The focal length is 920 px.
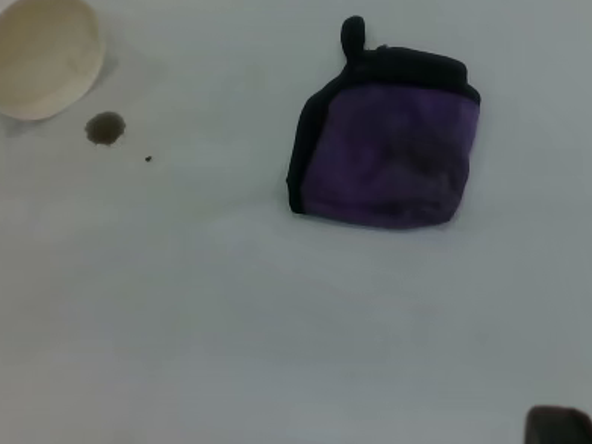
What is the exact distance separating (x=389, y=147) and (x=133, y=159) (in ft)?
0.529

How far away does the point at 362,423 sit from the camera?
1.572 feet

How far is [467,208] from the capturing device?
0.540 metres

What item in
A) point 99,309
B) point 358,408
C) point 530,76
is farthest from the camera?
point 530,76

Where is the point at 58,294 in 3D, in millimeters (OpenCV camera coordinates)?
(-136, 42, 538)

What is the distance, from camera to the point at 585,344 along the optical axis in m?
0.489

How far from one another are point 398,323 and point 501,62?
19.8cm

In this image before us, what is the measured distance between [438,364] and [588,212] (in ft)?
0.427

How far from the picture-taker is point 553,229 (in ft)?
1.729

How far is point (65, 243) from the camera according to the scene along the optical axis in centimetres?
55.5

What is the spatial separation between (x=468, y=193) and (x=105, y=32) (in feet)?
0.915

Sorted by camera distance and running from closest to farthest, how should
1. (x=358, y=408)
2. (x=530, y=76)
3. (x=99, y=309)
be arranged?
(x=358, y=408) → (x=99, y=309) → (x=530, y=76)

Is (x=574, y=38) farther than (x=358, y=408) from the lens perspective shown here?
Yes

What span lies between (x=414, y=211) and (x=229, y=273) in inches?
4.45

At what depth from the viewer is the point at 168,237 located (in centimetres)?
55.1

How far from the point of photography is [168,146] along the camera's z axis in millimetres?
586

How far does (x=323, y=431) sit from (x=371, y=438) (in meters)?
0.025

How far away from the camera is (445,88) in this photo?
1.868ft

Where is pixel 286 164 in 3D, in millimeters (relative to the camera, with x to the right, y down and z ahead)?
(-6, -36, 569)

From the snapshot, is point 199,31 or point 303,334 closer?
point 303,334

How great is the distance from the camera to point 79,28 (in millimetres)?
615

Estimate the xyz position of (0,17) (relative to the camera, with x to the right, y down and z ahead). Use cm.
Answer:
(-17.4, -12.1, 55.4)

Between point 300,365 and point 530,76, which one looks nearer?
point 300,365
